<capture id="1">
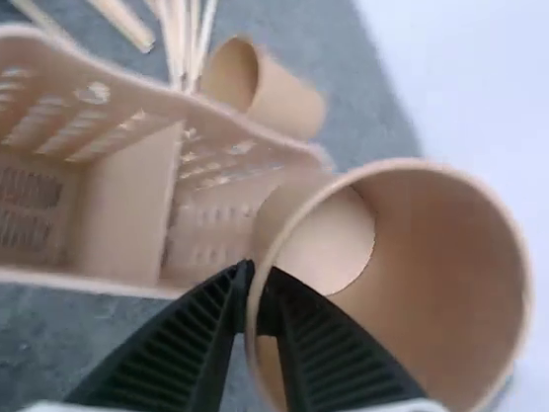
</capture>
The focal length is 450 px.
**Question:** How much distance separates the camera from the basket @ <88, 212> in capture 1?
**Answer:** 27.5 centimeters

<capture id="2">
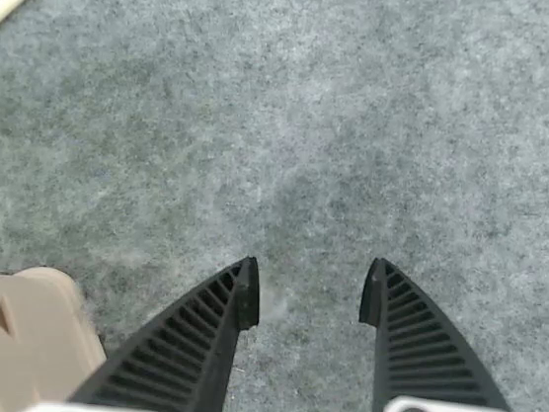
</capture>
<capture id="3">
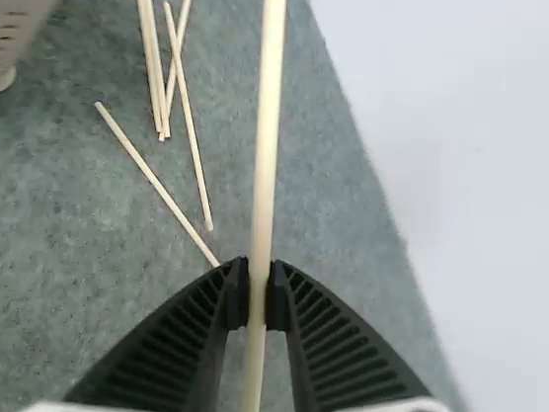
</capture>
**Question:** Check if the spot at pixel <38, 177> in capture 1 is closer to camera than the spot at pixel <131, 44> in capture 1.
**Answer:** yes

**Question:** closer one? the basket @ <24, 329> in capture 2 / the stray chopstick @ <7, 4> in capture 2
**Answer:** the basket

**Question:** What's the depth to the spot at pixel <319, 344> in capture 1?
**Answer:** 9.6 centimeters

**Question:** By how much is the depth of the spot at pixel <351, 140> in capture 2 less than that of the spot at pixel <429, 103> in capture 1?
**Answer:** 38.6 centimeters

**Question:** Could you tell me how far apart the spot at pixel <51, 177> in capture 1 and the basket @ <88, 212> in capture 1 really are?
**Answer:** 3.5 centimeters

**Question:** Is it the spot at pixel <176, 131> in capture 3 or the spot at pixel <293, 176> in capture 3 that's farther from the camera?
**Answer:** the spot at pixel <293, 176> in capture 3

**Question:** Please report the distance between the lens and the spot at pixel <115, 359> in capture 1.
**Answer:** 9.2 centimeters

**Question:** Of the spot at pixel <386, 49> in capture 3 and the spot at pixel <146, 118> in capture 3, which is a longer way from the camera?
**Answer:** the spot at pixel <386, 49> in capture 3

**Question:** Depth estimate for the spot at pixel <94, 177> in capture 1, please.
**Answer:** 28.0 centimeters

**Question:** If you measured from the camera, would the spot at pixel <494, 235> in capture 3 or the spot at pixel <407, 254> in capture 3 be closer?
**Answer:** the spot at pixel <494, 235> in capture 3

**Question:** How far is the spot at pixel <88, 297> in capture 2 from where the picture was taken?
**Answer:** 17.4 centimeters

